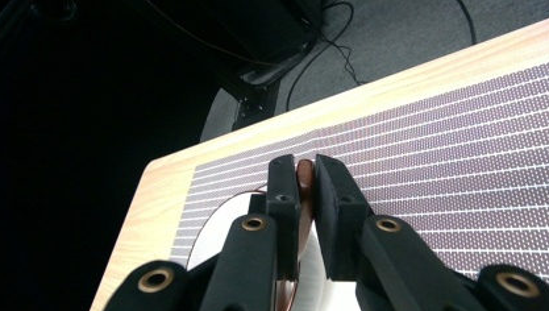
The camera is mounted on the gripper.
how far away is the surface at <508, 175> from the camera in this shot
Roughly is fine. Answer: approximately 7 in
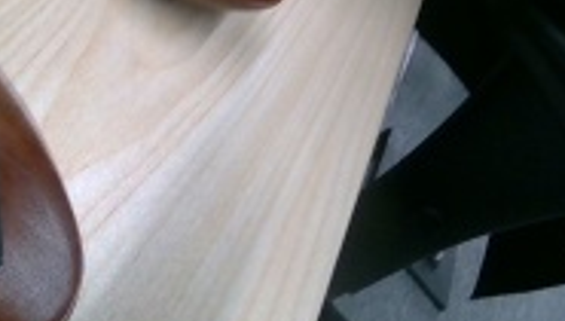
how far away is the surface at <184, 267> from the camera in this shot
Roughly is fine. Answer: approximately 5 in
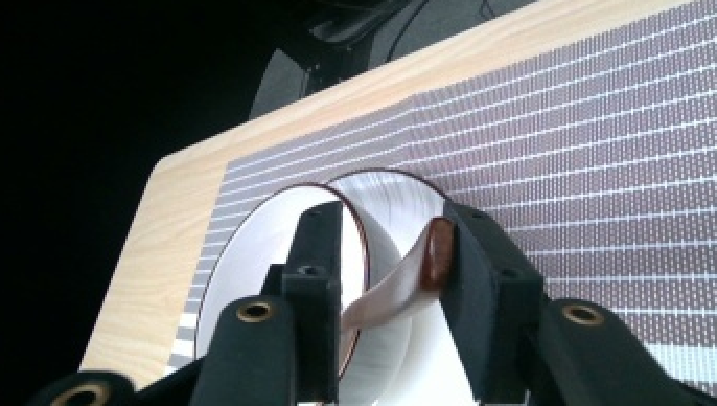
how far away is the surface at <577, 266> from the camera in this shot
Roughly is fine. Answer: approximately 8 in
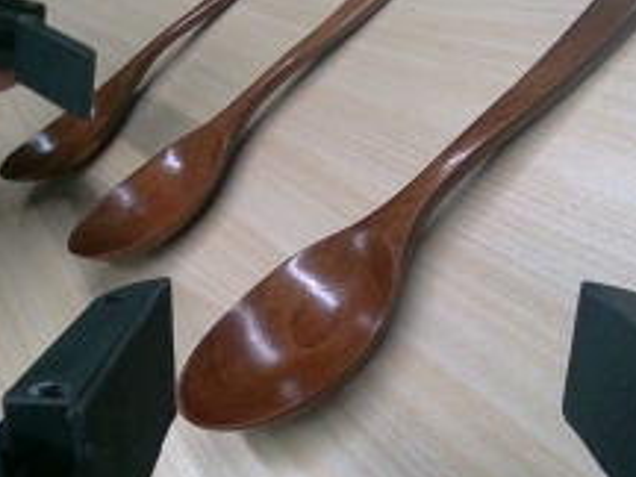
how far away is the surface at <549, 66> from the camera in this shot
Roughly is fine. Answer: approximately 7 in
